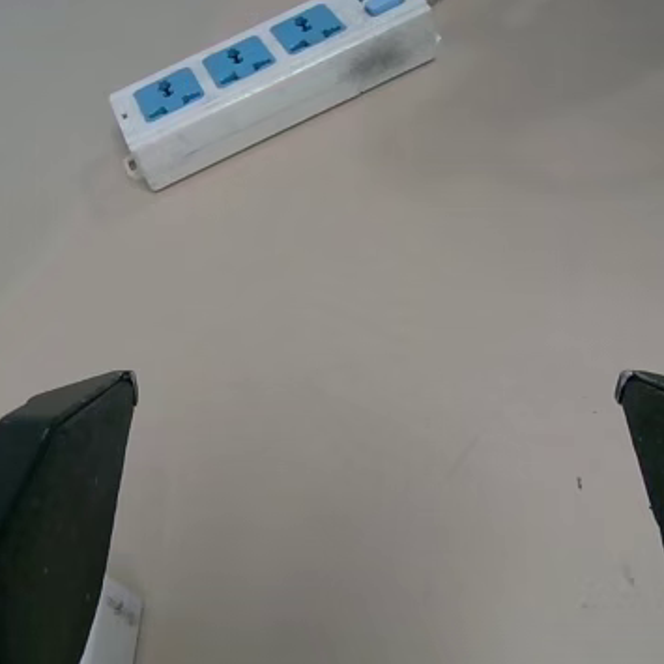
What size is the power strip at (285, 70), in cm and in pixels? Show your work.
Physical span ≈ 17.0 cm
Opposite edges: (127, 145), (427, 4)
Apparent span = √((427 - 127)² + (145 - 4)²) = 331 px
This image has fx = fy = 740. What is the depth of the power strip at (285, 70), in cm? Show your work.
Distance from the camera = focal length × physical span / apparent span = 740 × 17.0 / 331 = 38.0 cm
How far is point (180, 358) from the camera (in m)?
0.319
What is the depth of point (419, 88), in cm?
38.2
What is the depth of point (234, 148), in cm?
38.8
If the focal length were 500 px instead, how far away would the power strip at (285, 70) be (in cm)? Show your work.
Distance from the camera = focal length × physical span / apparent span = 500 × 17.0 / 331 = 25.7 cm
